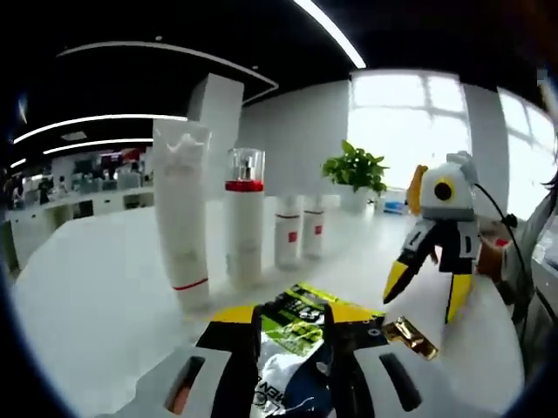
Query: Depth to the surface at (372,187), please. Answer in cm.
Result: 92.3 centimeters.
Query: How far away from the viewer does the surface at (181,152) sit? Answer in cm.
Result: 13.3 centimeters.
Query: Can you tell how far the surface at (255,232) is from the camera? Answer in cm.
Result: 21.5 centimeters.
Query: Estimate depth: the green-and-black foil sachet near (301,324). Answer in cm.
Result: 15.5 centimeters.
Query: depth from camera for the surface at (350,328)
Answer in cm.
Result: 7.2 centimeters.
